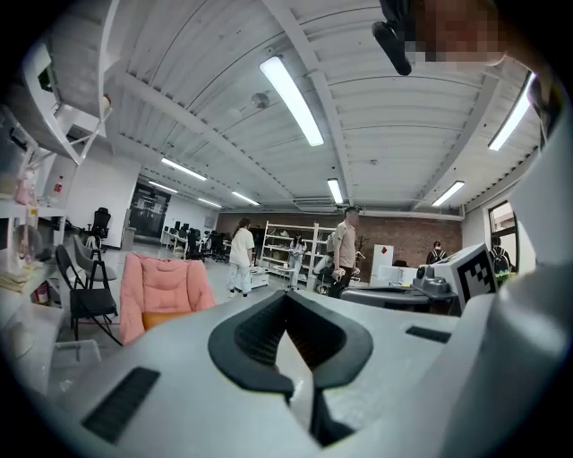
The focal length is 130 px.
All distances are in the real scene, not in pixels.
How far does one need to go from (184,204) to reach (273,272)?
4786 mm

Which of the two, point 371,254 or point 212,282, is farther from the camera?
point 371,254

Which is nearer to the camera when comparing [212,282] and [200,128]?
[200,128]

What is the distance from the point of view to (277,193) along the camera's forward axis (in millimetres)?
4731

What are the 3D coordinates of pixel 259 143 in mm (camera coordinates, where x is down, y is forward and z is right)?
(-1572, 2299, -485)

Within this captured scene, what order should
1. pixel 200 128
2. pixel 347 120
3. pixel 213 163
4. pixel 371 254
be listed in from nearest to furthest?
pixel 347 120, pixel 200 128, pixel 213 163, pixel 371 254

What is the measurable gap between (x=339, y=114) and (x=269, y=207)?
4.603 m

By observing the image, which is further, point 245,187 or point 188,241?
point 245,187

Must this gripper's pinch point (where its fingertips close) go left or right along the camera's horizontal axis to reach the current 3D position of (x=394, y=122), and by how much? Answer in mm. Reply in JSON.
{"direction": "right", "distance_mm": 1464}

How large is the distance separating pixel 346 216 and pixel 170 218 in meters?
6.366

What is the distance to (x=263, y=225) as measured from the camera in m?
5.942

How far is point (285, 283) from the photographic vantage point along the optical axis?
12.954ft

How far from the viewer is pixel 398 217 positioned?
3.662 meters

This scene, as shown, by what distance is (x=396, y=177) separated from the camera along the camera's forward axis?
2.409 meters

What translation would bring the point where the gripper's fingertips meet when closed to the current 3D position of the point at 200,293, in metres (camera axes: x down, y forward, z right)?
(0.474, 0.777, -0.668)

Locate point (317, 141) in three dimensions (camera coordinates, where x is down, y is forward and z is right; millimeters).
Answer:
(-1129, 1600, 433)

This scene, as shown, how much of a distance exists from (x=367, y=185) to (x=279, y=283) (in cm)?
365.6

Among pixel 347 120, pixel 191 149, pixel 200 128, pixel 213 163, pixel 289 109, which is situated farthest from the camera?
pixel 213 163

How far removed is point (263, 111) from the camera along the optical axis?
61.69 inches

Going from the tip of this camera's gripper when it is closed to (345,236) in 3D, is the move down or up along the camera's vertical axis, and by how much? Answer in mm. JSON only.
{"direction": "down", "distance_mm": 108}

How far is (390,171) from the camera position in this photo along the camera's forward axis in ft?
7.487

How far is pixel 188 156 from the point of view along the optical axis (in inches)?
112.03

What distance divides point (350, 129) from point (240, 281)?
3.159 m

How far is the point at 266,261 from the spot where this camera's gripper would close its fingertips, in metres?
5.243

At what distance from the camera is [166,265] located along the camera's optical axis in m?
0.840

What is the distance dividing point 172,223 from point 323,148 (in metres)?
6.138

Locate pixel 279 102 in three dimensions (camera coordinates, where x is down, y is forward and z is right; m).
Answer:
(-1.630, 1.399, -0.066)
